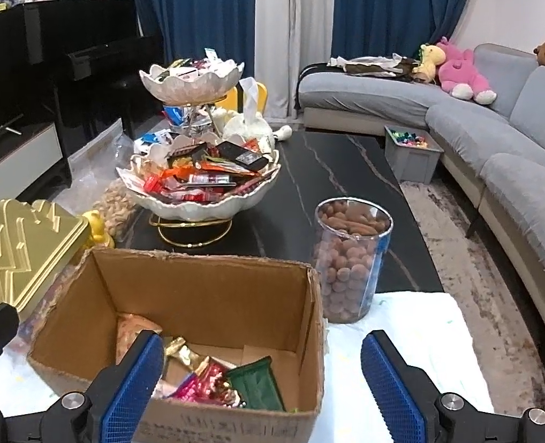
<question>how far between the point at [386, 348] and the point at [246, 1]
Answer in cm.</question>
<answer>Approx. 262.0 centimetres</answer>
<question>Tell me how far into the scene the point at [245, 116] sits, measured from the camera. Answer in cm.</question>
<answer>Approx. 80.9 centimetres</answer>
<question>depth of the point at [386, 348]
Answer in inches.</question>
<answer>Approx. 4.1 inches</answer>
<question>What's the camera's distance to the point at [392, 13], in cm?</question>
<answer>Approx. 208.9 centimetres</answer>
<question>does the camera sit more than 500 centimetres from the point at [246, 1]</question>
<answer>No</answer>
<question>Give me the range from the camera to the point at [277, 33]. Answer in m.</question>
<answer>Approx. 2.196 metres</answer>
